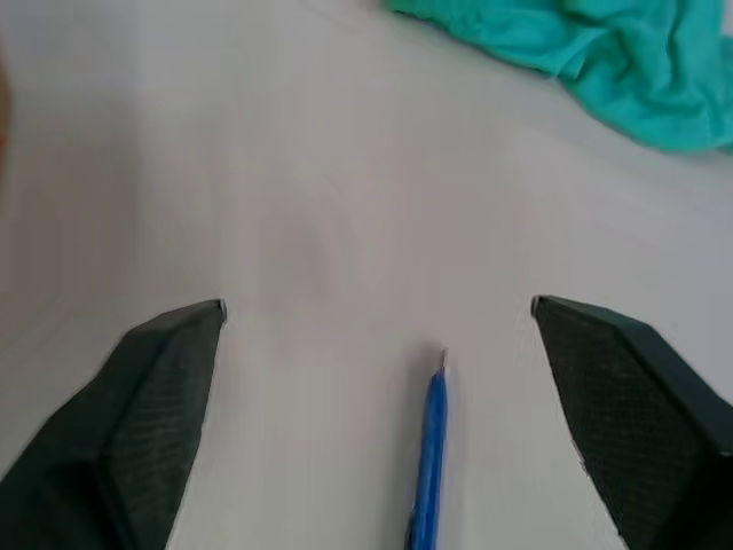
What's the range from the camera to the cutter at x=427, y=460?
Depth: 16.9 cm.
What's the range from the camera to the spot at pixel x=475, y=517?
Depth: 16.8 cm.
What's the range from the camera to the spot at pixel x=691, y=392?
Depth: 6.1 cm.
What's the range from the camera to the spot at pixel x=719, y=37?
Depth: 33.9 cm.
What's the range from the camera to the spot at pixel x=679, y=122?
Depth: 32.3 cm.
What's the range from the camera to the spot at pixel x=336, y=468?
Depth: 17.0 cm.
